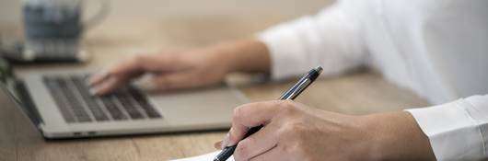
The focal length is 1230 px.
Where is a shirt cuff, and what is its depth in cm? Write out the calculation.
Pixel: (284, 51)
Edges: (277, 26), (293, 75)
Apparent size = √((293 − 277)² + (75 − 26)²) = 52 px
True size ≈ 7.2 cm
Distance from the camera = focal length × true size ÷ apparent size = 1230 × 7.2 ÷ 52 = 170.3 cm
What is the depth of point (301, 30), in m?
1.721
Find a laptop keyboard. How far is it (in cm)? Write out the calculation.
Pixel: (97, 105)
Edges: (50, 91), (161, 115)
Apparent size = √((161 − 50)² + (115 − 91)²) = 114 px
True size ≈ 13.8 cm
Distance from the camera = focal length × true size ÷ apparent size = 1230 × 13.8 ÷ 114 = 148.9 cm
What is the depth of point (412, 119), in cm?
125.9
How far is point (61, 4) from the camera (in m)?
1.772
